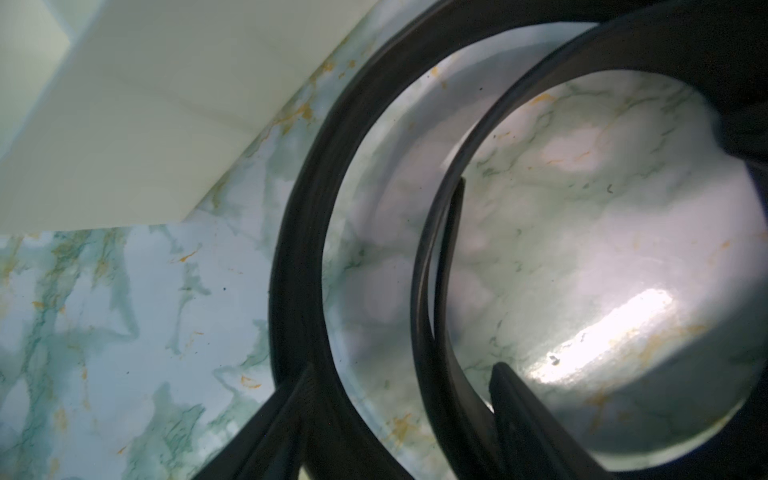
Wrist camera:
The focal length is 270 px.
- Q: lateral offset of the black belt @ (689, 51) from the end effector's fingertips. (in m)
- 0.097 m to the right, more or less.
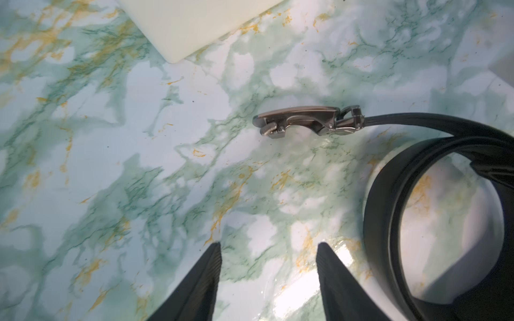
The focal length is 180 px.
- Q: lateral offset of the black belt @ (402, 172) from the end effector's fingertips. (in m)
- 0.106 m to the right, more or less.
